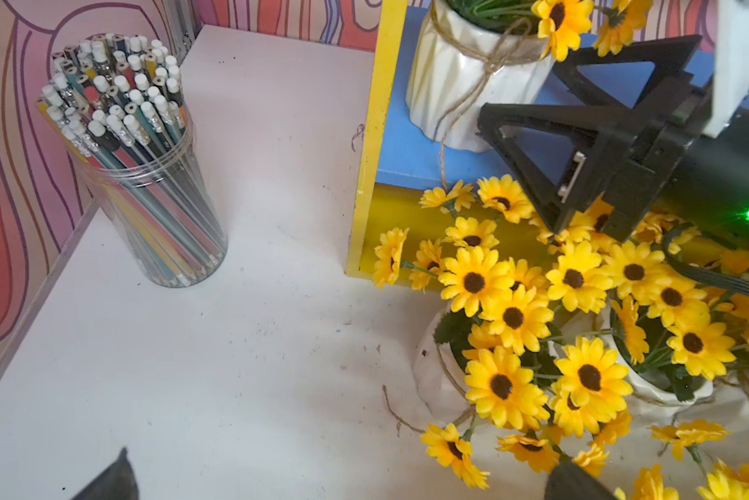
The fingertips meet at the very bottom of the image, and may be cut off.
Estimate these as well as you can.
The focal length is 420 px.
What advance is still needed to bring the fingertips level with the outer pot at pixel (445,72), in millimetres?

Approx. 217 millimetres

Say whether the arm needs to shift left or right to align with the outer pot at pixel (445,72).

Right

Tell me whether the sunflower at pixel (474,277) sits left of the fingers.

No

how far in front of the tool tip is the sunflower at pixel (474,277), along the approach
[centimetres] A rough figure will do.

Approx. 13 centimetres

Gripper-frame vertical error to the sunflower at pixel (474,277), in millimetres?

28 millimetres down

